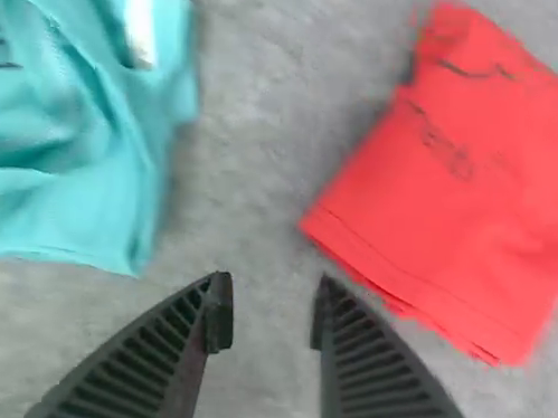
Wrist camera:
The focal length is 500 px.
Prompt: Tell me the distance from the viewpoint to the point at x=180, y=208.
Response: 27.6 centimeters

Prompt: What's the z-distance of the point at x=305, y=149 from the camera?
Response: 28.9 centimeters

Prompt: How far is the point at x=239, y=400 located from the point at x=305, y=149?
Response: 14.9 centimeters

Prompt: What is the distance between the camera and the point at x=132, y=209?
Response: 25.7 centimeters

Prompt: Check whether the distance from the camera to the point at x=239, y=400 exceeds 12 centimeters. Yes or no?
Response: yes

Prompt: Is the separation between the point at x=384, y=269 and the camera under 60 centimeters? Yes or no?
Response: yes

